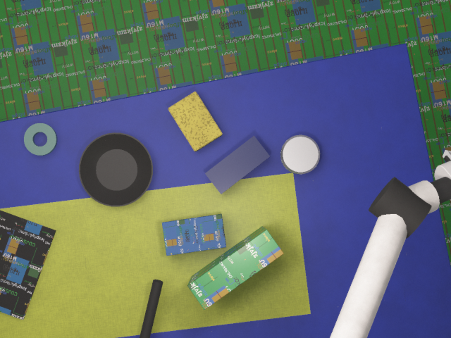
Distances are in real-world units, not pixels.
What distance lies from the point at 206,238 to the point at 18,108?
114.0 centimetres

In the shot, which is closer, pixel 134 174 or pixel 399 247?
pixel 399 247

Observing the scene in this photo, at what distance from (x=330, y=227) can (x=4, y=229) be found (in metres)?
0.712

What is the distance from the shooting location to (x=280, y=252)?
2.314m

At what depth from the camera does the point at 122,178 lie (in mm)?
2611

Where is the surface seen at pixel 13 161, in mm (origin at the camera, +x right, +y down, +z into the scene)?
(-466, -16, 2616)

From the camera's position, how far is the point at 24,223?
2602 mm

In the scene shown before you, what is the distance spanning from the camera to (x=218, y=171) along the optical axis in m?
2.565

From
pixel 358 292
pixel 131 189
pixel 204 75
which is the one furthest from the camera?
pixel 204 75

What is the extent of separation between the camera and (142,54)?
11.412 feet

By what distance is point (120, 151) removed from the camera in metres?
2.612

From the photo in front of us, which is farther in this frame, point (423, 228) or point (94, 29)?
point (94, 29)

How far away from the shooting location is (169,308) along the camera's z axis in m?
2.607

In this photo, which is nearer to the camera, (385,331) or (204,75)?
(385,331)

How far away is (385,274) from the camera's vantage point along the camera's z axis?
2.197 meters

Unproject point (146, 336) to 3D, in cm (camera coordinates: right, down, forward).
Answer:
(-16.8, 35.8, 255.4)

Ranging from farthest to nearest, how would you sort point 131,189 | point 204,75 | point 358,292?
point 204,75
point 131,189
point 358,292

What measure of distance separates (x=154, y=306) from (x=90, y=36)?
1.182 m

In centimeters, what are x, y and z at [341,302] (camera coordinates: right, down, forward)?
(25.3, 29.2, 260.8)

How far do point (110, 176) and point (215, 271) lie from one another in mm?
419

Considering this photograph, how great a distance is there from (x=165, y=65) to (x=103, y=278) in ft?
3.369

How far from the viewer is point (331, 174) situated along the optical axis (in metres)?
2.615

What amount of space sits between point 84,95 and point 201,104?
96.3 cm
